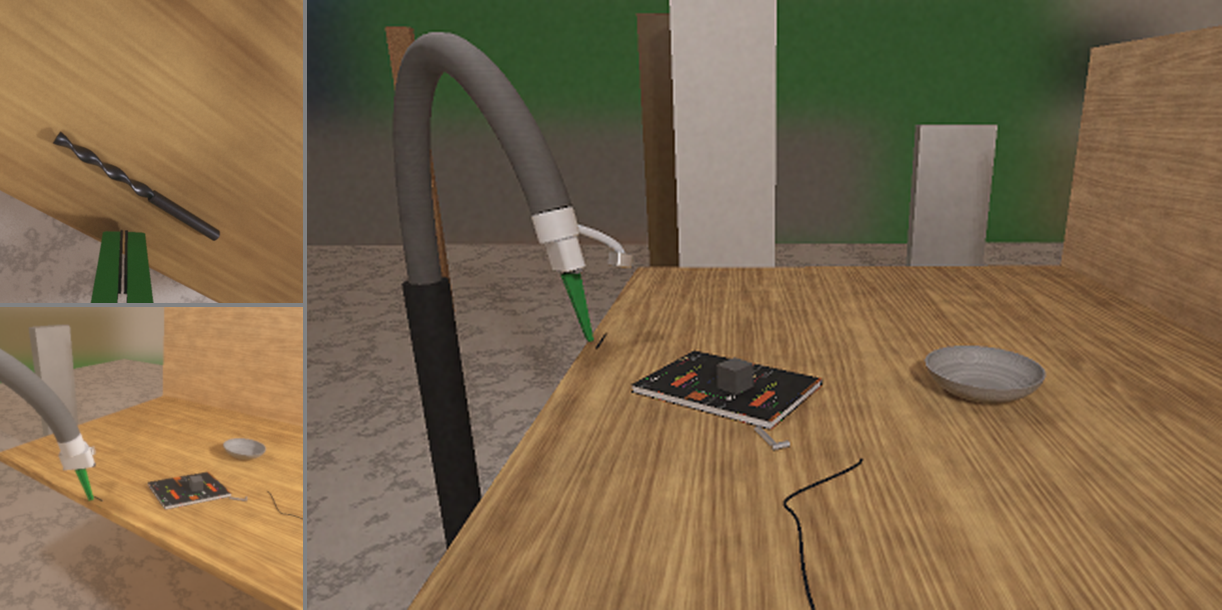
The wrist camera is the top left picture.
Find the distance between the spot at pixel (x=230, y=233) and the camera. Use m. 0.138 m.
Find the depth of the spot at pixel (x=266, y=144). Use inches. 5.1 in.
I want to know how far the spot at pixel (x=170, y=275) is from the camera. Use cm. 13.8 cm.
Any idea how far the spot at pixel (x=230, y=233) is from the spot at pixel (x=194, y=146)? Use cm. 3.9 cm.
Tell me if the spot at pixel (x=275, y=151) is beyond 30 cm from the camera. No.
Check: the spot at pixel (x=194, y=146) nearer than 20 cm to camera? Yes.
